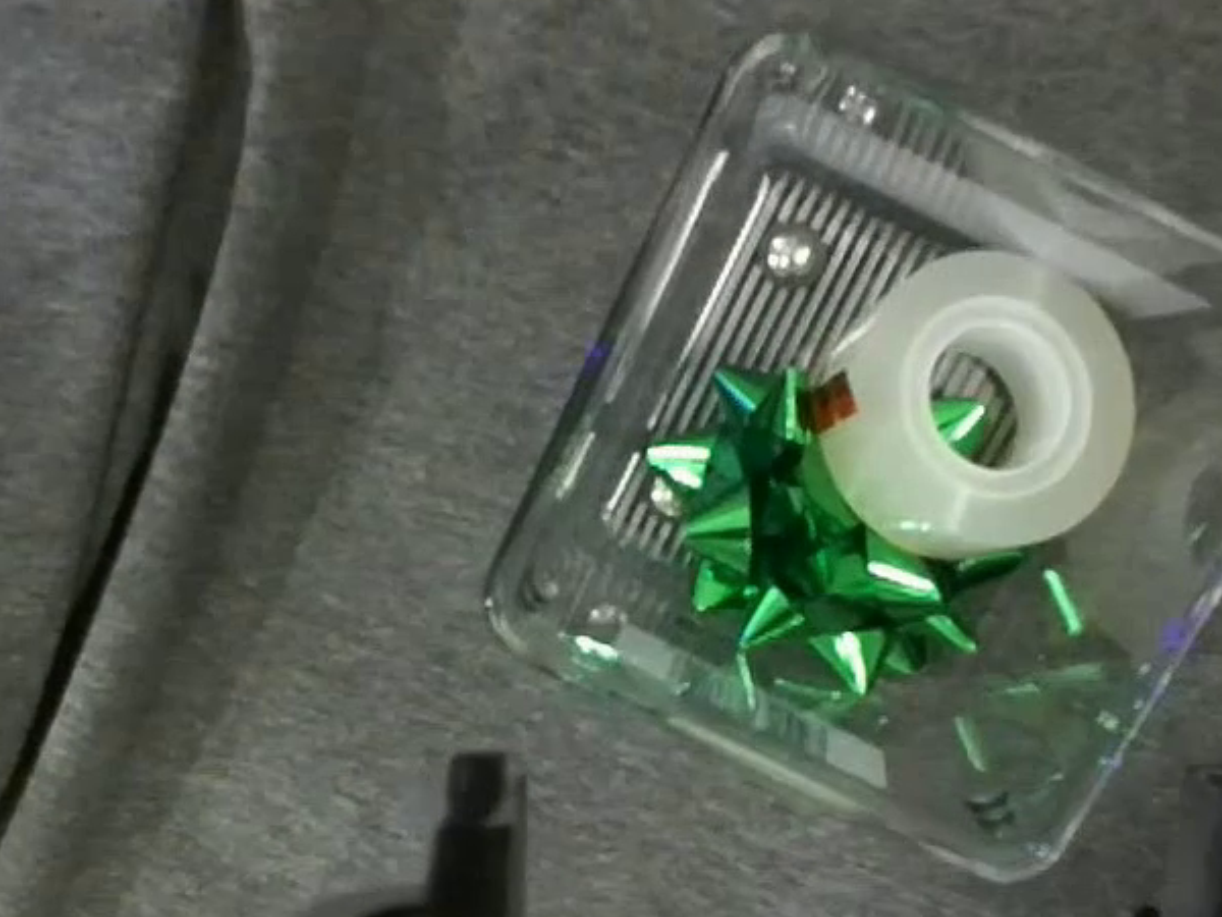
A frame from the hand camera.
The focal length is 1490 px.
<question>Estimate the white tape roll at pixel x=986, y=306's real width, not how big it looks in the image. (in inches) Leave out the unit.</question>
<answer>2.2</answer>
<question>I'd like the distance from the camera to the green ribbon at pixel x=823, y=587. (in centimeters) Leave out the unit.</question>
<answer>28.5</answer>
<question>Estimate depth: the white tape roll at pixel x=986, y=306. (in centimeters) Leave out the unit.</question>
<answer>27.2</answer>
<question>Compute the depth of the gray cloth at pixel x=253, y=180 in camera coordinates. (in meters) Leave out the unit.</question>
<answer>0.273</answer>
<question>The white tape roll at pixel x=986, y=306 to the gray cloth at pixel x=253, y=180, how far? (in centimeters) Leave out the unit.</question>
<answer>13.6</answer>
